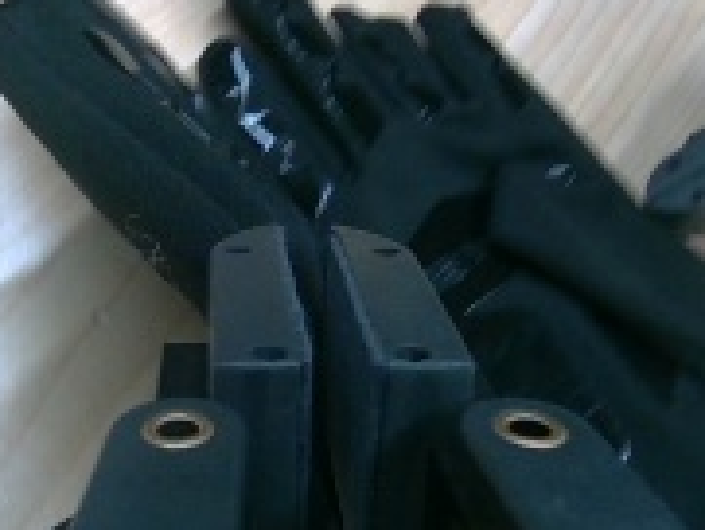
**Compute the depth of the point at (185, 204) in camera coordinates. A rough figure will do. Reply in plain English.**
Seen from the camera, the point at (185, 204) lies at a depth of 15cm.

**Kindly provide the distance between the point at (430, 411) and the point at (309, 161). A rough figure will do. Reply in plain English.**
In the real scene, the point at (430, 411) and the point at (309, 161) are separated by 13cm, point to point.

**In this picture, how far from the camera is the point at (430, 411)? A rough figure will do. Reply in plain English.**
Relative to the camera, the point at (430, 411) sits at a depth of 8cm.

**What is the distance between the camera and the point at (309, 21)? A rough figure will do. Reply in plain English.**
Along the camera's viewing axis, the point at (309, 21) is 24cm out.

